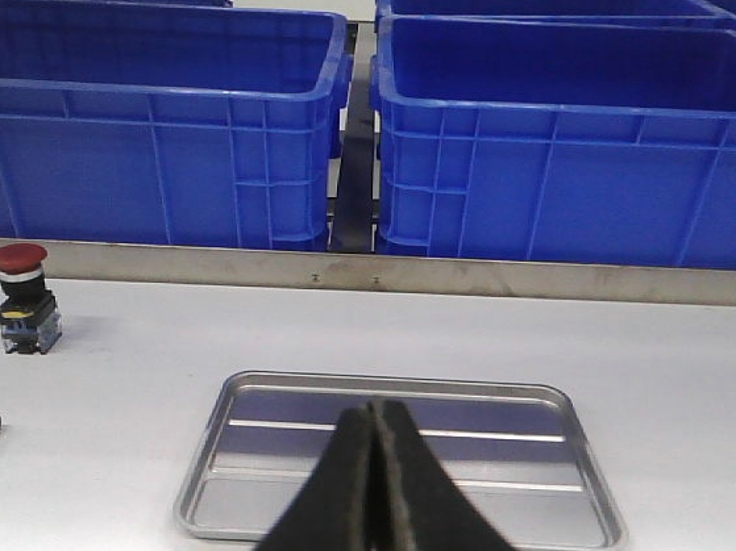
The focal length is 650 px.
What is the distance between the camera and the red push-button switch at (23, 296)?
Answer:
0.467 m
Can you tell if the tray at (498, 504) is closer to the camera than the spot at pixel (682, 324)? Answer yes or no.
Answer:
yes
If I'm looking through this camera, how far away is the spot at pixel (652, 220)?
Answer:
0.572 m
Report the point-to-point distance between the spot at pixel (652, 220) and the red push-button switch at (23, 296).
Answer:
0.511 m
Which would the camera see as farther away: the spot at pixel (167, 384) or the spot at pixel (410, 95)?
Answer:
the spot at pixel (410, 95)
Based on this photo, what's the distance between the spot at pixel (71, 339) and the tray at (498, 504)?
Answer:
0.342 m
